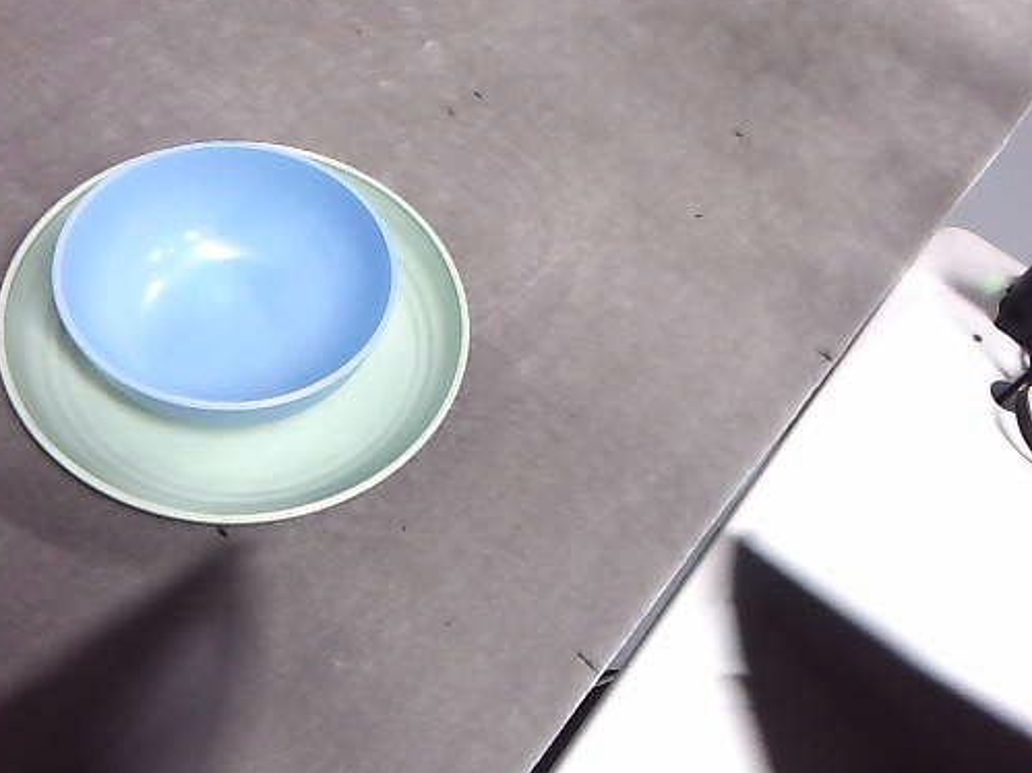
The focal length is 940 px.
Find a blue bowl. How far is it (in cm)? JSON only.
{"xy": [226, 273], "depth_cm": 43.8}
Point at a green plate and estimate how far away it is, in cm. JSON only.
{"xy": [298, 464], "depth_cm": 40.6}
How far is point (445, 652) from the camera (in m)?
0.38
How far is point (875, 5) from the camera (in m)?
0.69
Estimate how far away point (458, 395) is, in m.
0.44
